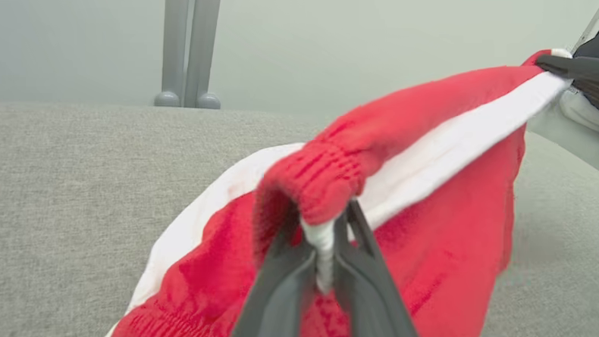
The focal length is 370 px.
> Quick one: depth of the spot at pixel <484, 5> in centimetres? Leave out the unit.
77.1
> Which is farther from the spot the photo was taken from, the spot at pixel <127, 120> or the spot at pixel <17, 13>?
spot at pixel <17, 13>
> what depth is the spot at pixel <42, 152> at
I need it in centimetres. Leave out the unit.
24.9
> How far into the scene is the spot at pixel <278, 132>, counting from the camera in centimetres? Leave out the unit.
35.4
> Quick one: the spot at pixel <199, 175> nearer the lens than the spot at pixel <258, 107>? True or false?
True
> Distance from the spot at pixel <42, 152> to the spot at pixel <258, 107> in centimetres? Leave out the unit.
49.2
